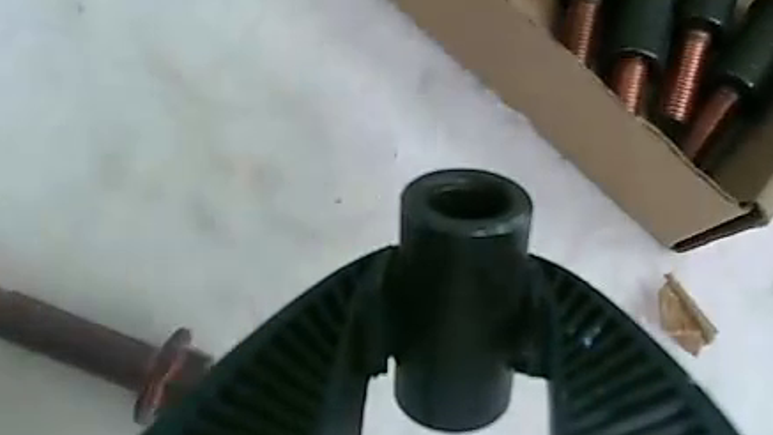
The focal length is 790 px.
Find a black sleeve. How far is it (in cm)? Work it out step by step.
Pixel: (462, 296)
Edges: (457, 432), (473, 169)
Apparent size = sqrt((473 - 457)**2 + (432 - 169)**2) = 263 px
Actual size ~ 4.3 cm
Depth = focal length * actual size / apparent size = 790 * 4.3 / 263 = 12.9 cm
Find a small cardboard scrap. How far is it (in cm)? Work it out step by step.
Pixel: (681, 315)
Edges: (659, 291), (703, 346)
Apparent size = sqrt((703 - 659)**2 + (346 - 291)**2) = 70 px
Actual size ~ 1.9 cm
Depth = focal length * actual size / apparent size = 790 * 1.9 / 70 = 21.4 cm
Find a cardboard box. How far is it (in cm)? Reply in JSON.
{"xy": [483, 22], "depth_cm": 22.4}
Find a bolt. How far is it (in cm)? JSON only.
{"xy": [50, 333], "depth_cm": 17.5}
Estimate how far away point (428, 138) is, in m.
0.23
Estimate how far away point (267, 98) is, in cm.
21.8
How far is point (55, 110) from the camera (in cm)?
19.9
